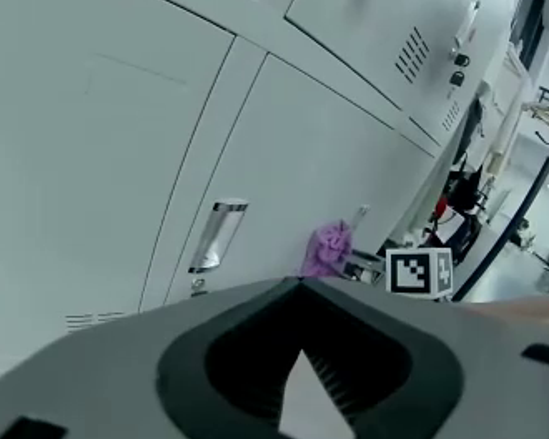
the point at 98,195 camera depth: 18.0 cm
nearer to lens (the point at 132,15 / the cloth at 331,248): the point at 132,15
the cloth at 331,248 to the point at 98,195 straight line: 31.9 cm
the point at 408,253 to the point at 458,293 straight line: 139.7 cm
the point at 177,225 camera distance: 24.5 cm
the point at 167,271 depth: 28.3 cm
